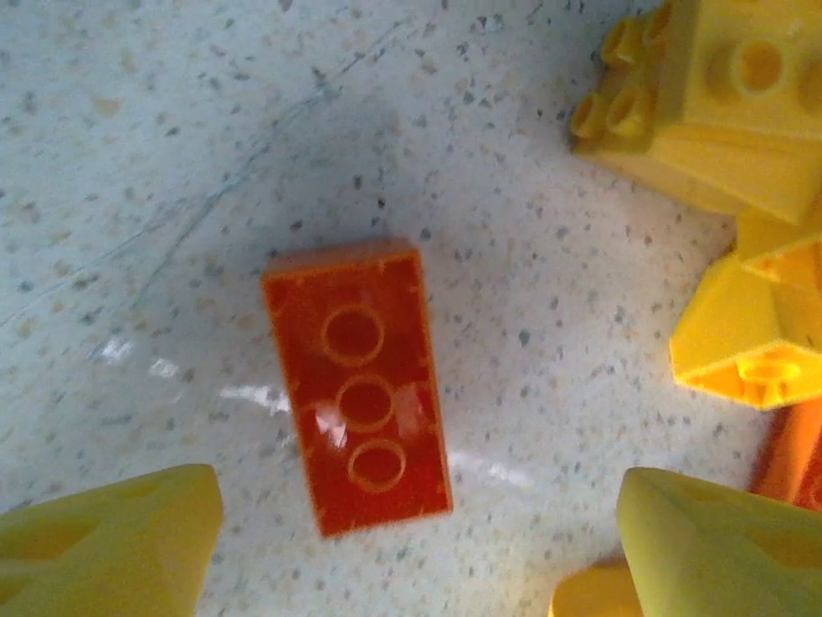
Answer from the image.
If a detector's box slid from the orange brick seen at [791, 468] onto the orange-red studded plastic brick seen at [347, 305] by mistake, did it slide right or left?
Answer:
Left.
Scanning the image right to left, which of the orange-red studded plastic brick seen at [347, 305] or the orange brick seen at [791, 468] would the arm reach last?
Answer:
The orange-red studded plastic brick.
